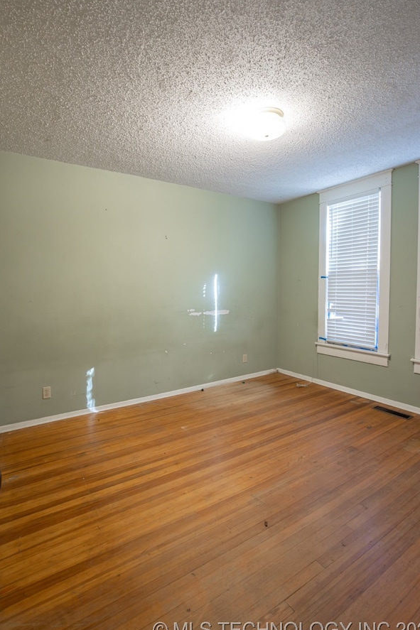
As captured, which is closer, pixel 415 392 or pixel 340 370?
pixel 415 392

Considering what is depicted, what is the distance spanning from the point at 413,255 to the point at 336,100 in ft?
6.31

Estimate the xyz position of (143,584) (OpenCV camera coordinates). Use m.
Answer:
(-0.30, 1.23, 1.36)

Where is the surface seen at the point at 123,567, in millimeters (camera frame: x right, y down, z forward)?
(-422, 1231, 1448)

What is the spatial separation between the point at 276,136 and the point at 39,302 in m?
2.74

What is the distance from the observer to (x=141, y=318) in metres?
3.60

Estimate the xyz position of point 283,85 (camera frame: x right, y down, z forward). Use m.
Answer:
(0.48, -1.50, 1.85)

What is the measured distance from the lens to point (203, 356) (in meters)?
4.09

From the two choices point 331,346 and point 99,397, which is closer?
point 99,397

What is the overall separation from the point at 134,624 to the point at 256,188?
13.5 ft

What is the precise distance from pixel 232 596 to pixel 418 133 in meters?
3.48

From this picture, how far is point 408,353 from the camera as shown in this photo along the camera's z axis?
10.5 feet

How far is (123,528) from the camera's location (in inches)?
66.7

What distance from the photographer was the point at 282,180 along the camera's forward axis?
11.7 ft

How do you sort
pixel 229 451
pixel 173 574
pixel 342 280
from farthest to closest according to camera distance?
pixel 342 280
pixel 229 451
pixel 173 574

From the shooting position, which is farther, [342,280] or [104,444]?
[342,280]

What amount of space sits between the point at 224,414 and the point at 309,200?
3225 millimetres

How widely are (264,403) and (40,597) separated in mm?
2628

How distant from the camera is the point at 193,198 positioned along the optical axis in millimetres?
3859

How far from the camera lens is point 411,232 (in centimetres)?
310

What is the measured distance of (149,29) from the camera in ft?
4.75

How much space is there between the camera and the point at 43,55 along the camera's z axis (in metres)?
1.62

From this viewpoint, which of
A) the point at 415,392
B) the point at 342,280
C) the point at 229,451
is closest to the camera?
the point at 229,451
